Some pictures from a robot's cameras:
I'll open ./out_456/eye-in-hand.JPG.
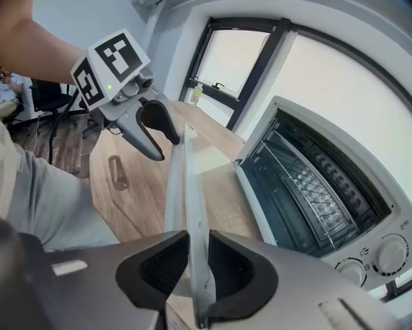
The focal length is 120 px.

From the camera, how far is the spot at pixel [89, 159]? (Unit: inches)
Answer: 8.6in
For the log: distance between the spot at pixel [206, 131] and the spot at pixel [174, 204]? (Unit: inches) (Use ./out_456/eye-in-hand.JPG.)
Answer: 21.0in
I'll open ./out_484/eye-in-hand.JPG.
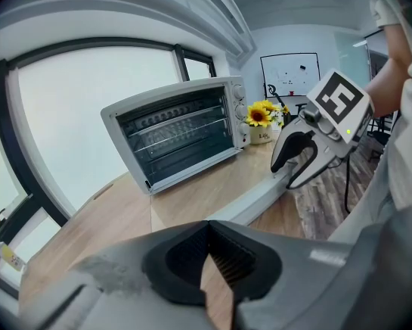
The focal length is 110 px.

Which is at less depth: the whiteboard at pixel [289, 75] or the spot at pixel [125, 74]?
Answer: The spot at pixel [125, 74]
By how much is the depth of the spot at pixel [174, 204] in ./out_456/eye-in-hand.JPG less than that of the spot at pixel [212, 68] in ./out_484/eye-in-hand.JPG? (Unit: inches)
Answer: 64.2in
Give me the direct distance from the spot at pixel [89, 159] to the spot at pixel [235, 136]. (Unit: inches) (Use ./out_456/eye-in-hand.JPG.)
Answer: 30.1in
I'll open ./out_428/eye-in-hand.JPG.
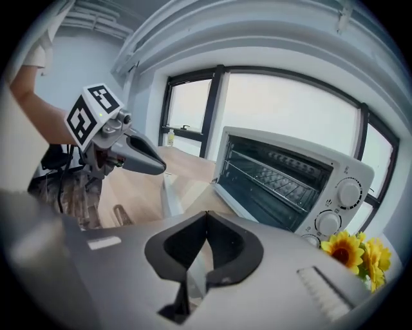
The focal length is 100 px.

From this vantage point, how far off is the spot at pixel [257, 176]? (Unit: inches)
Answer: 19.9in
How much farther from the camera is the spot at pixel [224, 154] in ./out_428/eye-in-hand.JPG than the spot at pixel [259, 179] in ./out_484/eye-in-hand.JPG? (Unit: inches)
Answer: 3.3in
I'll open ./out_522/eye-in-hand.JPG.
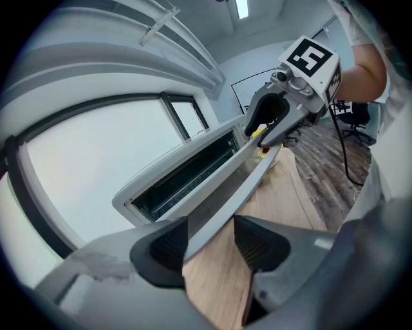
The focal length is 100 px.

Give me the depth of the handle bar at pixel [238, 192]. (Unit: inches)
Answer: 4.2in
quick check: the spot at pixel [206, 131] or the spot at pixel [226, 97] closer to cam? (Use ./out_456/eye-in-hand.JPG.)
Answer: The spot at pixel [206, 131]
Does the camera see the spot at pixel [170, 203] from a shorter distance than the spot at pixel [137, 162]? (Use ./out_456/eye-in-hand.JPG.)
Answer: Yes
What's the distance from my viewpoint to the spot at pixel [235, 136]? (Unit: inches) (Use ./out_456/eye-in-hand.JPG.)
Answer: 30.7in
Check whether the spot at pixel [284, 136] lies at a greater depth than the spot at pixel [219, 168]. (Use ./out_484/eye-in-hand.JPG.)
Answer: No
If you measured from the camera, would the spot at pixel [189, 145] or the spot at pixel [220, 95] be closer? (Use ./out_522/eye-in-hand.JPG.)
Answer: The spot at pixel [189, 145]
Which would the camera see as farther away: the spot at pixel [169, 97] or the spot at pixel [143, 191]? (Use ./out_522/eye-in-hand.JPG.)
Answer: The spot at pixel [169, 97]
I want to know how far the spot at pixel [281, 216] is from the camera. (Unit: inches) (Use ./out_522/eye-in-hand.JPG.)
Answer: 8.8in
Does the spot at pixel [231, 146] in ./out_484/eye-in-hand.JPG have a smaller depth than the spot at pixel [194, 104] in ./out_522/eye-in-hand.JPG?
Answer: Yes
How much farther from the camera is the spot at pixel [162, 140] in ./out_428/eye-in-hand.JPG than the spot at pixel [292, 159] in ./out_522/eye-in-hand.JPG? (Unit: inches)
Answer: 46.4in
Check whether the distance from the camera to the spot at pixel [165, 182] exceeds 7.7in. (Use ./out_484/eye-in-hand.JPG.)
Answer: Yes
